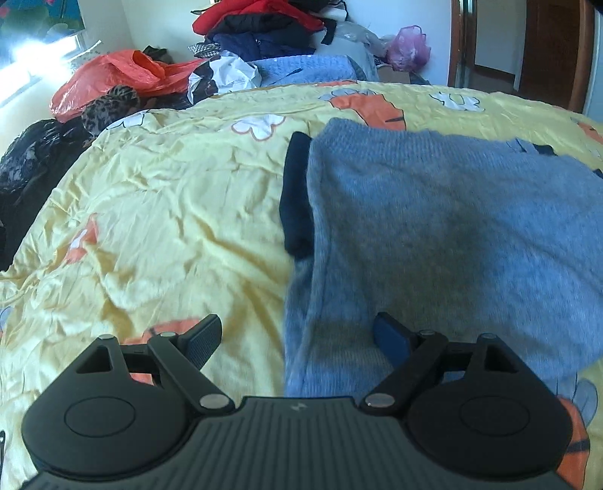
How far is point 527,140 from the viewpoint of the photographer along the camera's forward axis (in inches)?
11.23

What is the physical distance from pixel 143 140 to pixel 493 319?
17.57 inches

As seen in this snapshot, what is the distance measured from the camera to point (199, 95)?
59.4cm

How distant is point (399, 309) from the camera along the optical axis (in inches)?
6.08

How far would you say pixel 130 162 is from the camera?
314 millimetres

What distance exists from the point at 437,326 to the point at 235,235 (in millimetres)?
161

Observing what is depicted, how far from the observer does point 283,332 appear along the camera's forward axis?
0.16 meters

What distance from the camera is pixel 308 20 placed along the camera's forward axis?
3.913 ft

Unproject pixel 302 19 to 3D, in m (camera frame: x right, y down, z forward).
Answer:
(0.030, -1.271, 1.166)

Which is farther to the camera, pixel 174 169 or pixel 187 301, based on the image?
pixel 174 169

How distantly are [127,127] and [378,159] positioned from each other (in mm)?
415

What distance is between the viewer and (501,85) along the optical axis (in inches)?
93.62

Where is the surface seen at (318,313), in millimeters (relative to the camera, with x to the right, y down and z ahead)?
(12, 34, 151)

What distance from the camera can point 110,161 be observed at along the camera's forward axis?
0.33 meters

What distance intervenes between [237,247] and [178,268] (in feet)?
0.16

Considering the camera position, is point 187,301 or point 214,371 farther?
point 187,301

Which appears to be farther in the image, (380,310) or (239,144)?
(239,144)

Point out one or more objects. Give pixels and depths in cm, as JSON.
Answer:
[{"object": "yellow carrot-print bedspread", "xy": [158, 210], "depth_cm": 25.5}, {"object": "blue knit sweater", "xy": [445, 210], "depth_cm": 18.5}]
